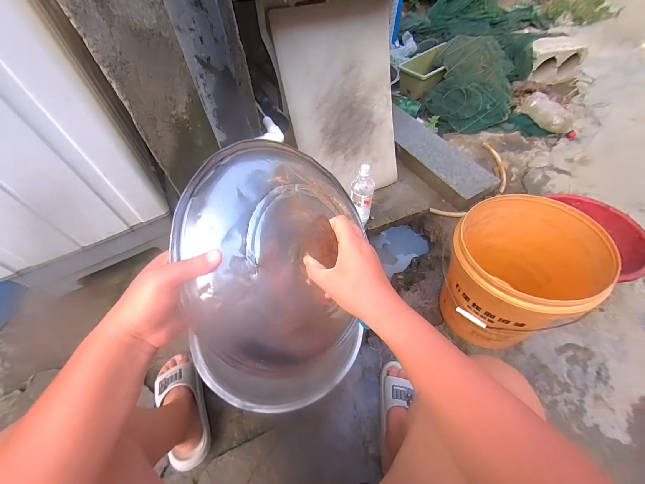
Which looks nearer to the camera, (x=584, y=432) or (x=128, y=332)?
(x=128, y=332)

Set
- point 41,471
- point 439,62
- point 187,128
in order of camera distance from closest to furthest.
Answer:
point 41,471, point 187,128, point 439,62

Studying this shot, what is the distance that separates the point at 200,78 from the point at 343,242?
0.436 metres

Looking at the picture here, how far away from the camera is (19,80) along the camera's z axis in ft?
1.700

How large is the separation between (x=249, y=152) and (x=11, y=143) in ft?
2.094

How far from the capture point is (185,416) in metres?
0.673

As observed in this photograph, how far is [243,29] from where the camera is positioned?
3.312 ft

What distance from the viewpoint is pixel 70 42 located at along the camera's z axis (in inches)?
22.34

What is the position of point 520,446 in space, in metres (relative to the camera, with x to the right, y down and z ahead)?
(0.188, 0.194, 0.257)

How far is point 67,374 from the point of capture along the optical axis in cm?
24.2

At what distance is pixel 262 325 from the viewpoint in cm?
32.9

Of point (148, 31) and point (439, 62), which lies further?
point (439, 62)

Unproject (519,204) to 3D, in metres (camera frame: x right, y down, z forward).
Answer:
(0.572, -0.109, 0.786)

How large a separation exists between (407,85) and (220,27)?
4.951 feet

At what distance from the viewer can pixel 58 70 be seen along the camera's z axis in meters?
0.558

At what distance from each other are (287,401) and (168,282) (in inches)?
21.11

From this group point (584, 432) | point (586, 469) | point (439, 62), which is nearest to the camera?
point (586, 469)

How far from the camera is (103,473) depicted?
0.251 metres

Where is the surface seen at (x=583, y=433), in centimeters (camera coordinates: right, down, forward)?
(67.8, 49.8, 70.3)

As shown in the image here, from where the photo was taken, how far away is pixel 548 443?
0.253 m

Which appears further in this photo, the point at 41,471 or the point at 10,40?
the point at 10,40

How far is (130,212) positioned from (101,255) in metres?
0.198

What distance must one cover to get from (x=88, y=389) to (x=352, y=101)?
927mm
